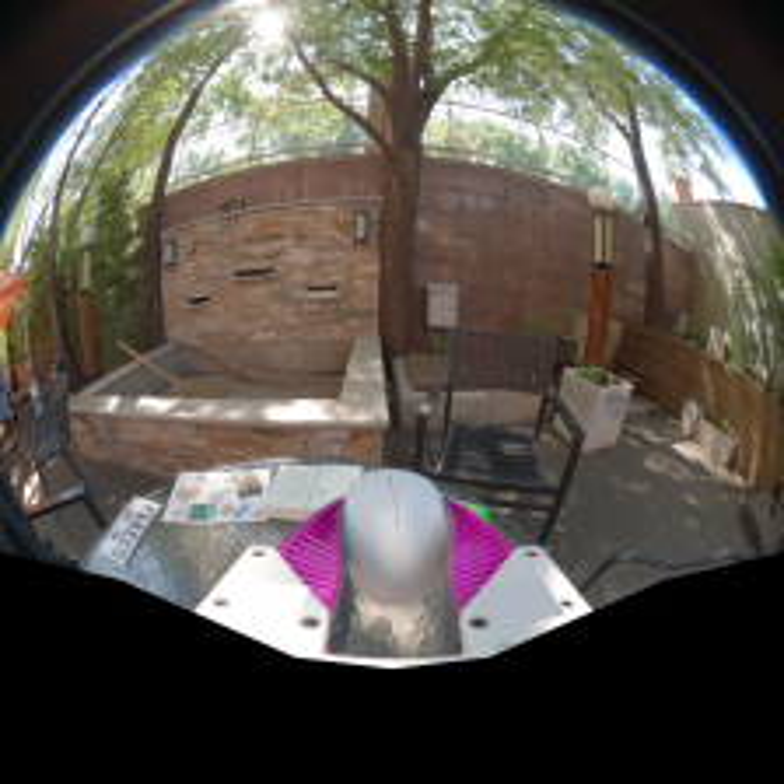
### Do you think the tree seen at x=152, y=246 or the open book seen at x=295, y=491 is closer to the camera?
the open book

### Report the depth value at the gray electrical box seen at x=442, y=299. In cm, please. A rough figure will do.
about 308 centimeters

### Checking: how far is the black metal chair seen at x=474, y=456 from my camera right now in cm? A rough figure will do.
about 117 centimeters

